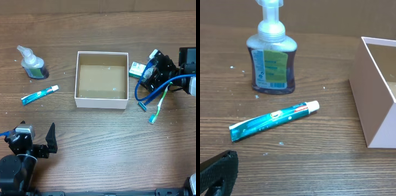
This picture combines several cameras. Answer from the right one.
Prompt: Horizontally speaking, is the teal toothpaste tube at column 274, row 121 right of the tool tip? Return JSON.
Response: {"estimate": false}

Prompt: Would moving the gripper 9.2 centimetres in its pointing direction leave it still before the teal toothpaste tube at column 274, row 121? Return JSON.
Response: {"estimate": true}

